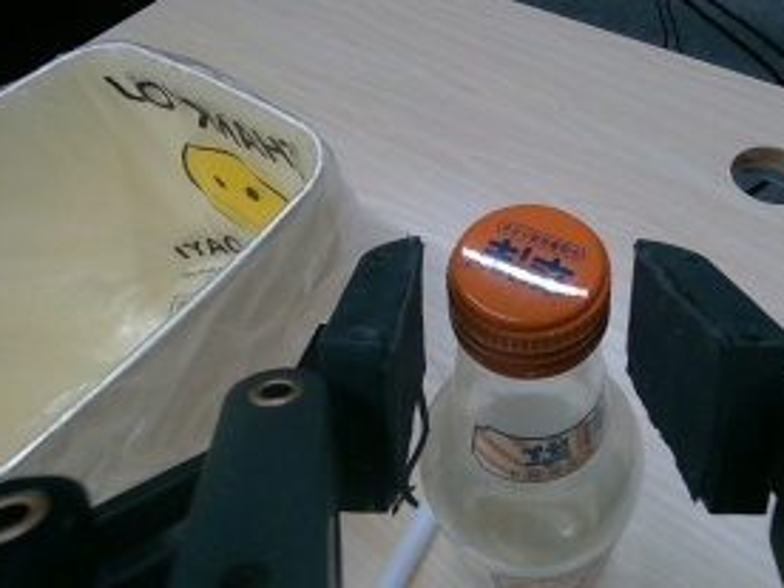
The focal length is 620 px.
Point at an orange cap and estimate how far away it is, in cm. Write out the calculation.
Position in the image: (529, 282)
Edges: (528, 205), (528, 376)
Span in the image = 376 - 205 = 171 px
Real span ≈ 2.6 cm
Depth = focal length × real span / span in the image = 620 × 2.6 / 171 = 9.4 cm
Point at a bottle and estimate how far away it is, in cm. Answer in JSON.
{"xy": [529, 464], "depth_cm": 11.7}
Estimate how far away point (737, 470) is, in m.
0.076
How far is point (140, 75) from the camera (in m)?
0.277
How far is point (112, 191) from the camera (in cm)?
30.9
